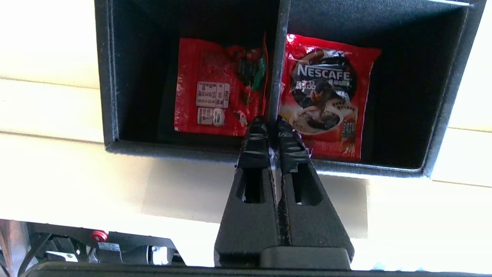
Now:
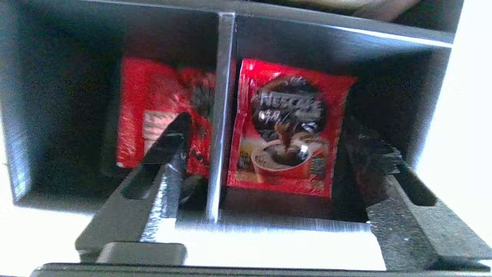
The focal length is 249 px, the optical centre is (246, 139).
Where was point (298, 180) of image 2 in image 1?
[331, 143]
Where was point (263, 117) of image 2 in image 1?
[299, 86]
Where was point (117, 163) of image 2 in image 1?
[174, 127]
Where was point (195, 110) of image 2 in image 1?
[240, 80]
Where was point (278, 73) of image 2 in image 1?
[313, 47]
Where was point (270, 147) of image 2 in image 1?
[306, 113]
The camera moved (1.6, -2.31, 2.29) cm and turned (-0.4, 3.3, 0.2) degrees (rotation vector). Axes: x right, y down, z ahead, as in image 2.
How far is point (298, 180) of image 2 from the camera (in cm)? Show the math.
Same point in image 1: (331, 143)
Lens distortion: small
Without the rotation = (331, 143) rotated by (0.4, -3.3, -0.2) degrees = (315, 141)
Parallax in y = 141 − 180 = -39 px
Pixels from centre = 141 − 139 = 2 px
Depth = (focal length × move down − pixels from centre × move ahead) / parallax = (249 × (-2.31) − 2 × 2.29) / (-39) = (-575.19 − 4.58) / (-39) = -579.77 / (-39) = 14.9 cm
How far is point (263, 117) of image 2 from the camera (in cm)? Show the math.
Same point in image 1: (299, 86)
Lens distortion: small
Without the rotation = (299, 86) rotated by (0.4, -3.3, -0.2) degrees = (284, 85)
Parallax in y = 85 − 117 = -32 px
Pixels from centre = 85 − 139 = -54 px
Depth = (focal length × move down − pixels from centre × move ahead) / parallax = (249 × (-2.31) − (-54) × 2.29) / (-32) = (-575.19 − (-123.66)) / (-32) = -451.53 / (-32) = 14.1 cm
